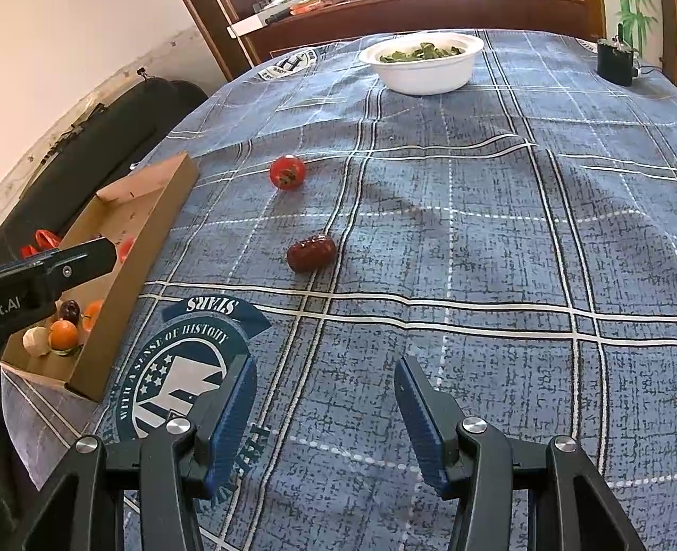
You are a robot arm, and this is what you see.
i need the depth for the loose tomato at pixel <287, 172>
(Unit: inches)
10.4 in

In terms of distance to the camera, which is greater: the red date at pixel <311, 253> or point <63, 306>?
point <63, 306>

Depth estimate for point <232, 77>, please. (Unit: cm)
130.8 cm

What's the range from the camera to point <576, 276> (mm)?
150 mm

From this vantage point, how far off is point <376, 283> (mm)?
190 mm

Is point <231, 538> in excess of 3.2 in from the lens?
yes

